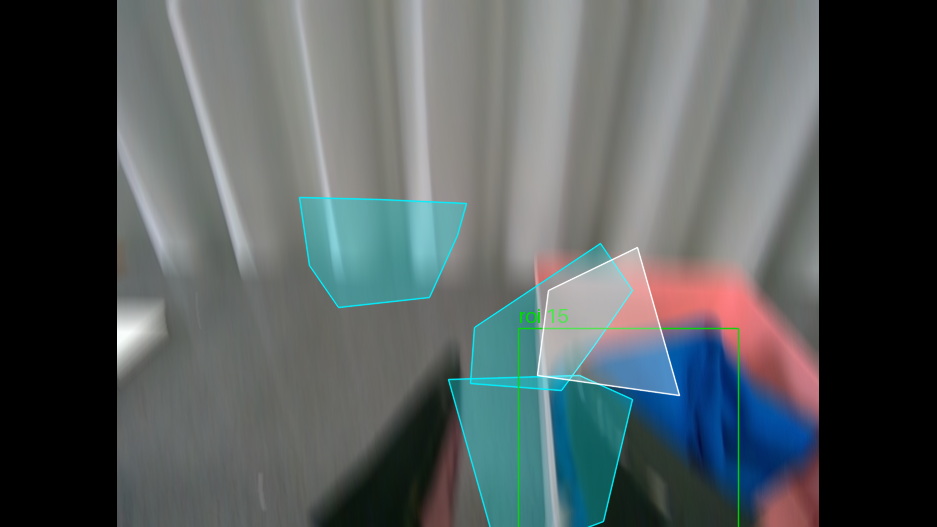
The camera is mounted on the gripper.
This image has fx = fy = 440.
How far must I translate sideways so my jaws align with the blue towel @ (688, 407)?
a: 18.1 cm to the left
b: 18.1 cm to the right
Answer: b
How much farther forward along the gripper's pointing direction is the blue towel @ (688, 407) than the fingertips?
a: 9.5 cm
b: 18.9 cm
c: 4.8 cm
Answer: b
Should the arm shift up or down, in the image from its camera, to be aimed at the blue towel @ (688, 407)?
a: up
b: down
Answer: b
